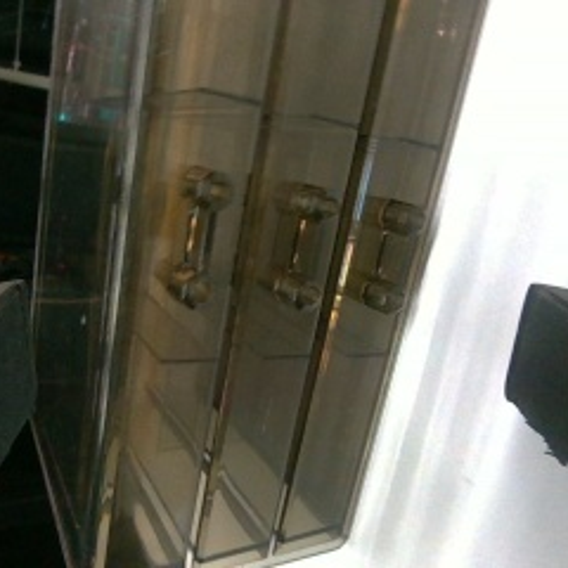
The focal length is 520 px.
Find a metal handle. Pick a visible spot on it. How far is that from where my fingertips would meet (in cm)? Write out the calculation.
Where the fingertips would meet: at (266, 318), depth: about 11.4 cm
Metal handle: at (207, 190), depth: about 13.3 cm
Forward = object depth - fingertip depth = 13.3 - 11.4 = 1.9 cm
Right of the fingertips: about -1.4 cm
Down from the fingertips: about -3.2 cm
Distance = sqrt(forward^2 + right^2 + down^2) = sqrt(1.9^2 + (-1.4)^2 + (-3.2)^2) = 4.0 cm
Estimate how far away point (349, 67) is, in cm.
14.1
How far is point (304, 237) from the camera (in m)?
0.15
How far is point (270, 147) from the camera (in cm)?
13.8
